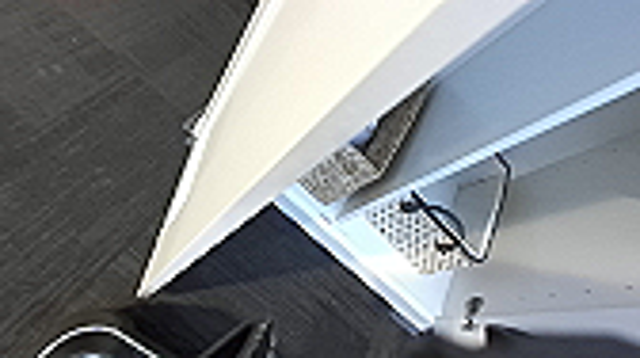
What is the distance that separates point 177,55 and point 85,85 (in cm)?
23.6

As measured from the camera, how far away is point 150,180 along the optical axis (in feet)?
2.413

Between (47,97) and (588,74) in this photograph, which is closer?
(588,74)

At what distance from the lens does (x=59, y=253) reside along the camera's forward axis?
608mm

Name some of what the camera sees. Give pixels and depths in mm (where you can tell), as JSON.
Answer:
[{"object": "grey fabric basket", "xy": [367, 161]}, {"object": "dark carpet", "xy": [85, 142], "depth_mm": 694}, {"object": "white door", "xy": [314, 123], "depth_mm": 128}]

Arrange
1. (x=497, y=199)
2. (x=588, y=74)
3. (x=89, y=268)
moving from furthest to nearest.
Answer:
(x=497, y=199)
(x=89, y=268)
(x=588, y=74)

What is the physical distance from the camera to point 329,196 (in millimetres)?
791

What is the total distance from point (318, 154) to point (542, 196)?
94.7cm

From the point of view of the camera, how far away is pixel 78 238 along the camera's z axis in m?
0.631

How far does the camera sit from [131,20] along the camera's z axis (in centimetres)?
84.6

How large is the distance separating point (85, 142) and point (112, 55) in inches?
9.34

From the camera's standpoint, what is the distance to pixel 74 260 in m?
0.617

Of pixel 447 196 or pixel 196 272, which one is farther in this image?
pixel 447 196

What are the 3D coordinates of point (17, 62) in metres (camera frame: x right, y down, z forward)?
(-0.596, -0.252, 0.678)

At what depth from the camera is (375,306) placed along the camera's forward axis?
915 millimetres

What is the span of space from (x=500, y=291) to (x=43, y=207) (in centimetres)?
95.5

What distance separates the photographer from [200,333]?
0.680 m

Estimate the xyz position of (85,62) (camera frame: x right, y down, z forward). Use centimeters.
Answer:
(-50.9, -27.9, 75.2)
